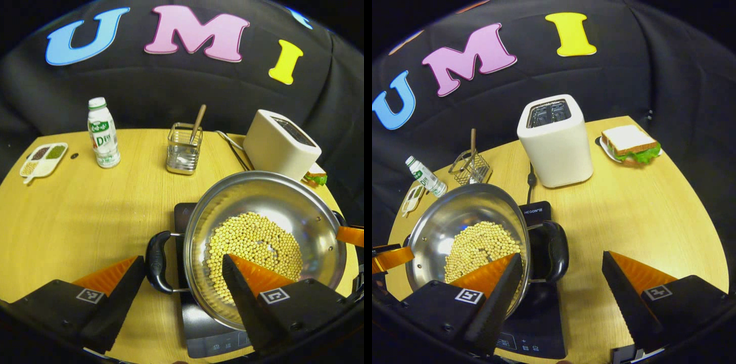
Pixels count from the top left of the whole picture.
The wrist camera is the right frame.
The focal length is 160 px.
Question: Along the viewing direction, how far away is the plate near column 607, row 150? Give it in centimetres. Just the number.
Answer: 39.0

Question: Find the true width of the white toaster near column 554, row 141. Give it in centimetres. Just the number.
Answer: 11.8

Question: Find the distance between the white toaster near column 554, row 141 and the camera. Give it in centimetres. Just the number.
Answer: 27.0

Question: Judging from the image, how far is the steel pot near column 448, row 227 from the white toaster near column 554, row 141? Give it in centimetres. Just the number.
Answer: 28.4

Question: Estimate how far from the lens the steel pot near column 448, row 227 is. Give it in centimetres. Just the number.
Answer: 26.2

